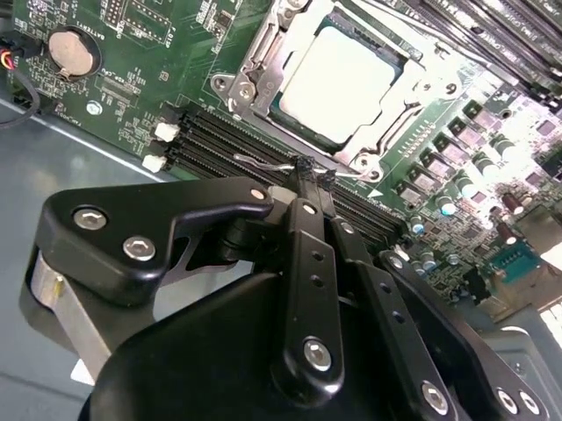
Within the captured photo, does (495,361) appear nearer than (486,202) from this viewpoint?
Yes

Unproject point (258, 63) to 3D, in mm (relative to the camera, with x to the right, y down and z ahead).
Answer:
(-9, -66, 157)

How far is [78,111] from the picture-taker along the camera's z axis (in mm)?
184

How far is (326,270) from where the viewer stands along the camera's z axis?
88 millimetres

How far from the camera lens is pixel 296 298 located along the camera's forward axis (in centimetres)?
7.3

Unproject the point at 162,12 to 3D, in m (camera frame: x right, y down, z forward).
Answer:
(-0.052, -0.087, 0.154)

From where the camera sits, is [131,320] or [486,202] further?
[486,202]

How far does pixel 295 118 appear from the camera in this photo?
16.9 cm

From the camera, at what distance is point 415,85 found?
0.158m

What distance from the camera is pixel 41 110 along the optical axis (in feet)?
0.571

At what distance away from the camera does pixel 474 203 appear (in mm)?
199

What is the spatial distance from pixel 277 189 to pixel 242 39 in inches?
2.95

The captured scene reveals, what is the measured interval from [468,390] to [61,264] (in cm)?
9.5

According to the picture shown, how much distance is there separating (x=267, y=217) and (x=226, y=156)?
8.7 centimetres

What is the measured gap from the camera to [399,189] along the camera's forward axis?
194 millimetres

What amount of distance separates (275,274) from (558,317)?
0.184m

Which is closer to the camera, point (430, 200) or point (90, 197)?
point (90, 197)

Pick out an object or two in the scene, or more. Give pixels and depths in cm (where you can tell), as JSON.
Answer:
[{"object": "green motherboard", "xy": [149, 52], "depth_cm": 16.4}, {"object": "thin wire lever", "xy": [278, 167]}]
